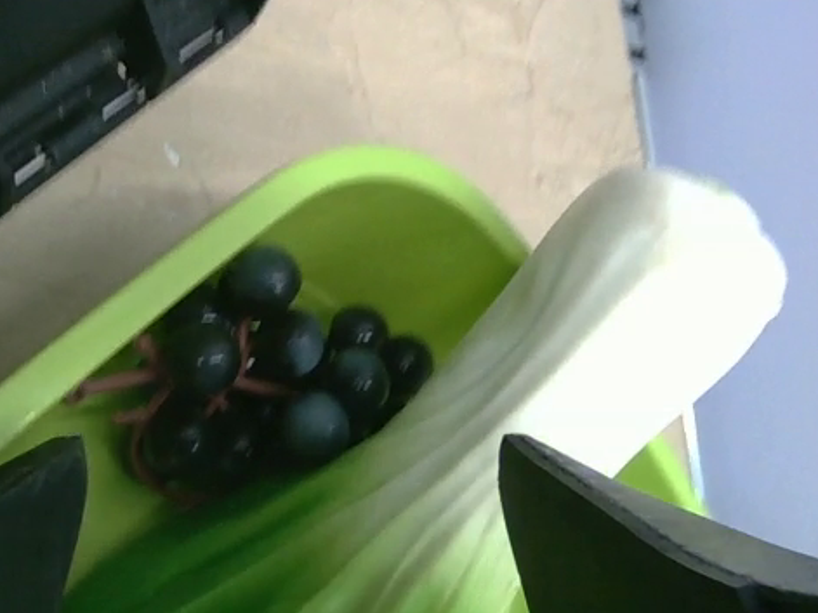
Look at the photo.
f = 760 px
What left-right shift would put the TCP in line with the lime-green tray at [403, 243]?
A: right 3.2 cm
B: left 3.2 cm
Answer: A
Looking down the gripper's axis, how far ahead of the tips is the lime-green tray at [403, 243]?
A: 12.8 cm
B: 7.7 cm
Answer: B
